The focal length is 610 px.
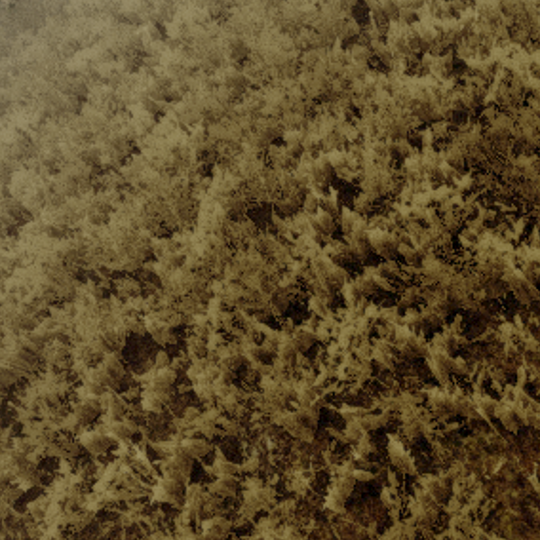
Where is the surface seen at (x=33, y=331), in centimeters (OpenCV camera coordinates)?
(-209, 50, 545)

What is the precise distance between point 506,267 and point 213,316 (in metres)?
1.95

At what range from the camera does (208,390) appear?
4.50 metres

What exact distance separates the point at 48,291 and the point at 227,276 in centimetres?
230

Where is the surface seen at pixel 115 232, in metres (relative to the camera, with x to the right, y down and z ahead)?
(-1.40, -0.36, 5.43)

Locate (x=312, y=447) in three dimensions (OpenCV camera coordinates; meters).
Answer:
(0.25, 1.07, 4.24)

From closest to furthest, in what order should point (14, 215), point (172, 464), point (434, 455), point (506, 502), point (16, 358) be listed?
point (506, 502), point (434, 455), point (172, 464), point (16, 358), point (14, 215)

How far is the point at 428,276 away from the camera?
4.07 meters

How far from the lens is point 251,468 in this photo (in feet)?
13.4

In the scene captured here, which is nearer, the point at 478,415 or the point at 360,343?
the point at 478,415

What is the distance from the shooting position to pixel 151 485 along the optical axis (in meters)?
4.37

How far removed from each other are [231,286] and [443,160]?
1.83 m

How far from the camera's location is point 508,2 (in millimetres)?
5171

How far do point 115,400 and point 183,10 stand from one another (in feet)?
15.6

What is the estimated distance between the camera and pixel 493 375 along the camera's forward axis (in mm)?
3897

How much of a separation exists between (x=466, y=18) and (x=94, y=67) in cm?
461

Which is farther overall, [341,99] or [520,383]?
[341,99]

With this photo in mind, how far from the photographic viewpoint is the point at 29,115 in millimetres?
7376

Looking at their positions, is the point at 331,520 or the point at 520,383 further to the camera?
the point at 331,520

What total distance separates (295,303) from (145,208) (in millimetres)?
1972

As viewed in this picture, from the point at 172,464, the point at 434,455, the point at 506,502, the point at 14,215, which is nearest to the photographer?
the point at 506,502

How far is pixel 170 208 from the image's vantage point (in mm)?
5327

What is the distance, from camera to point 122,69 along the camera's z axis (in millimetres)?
7353
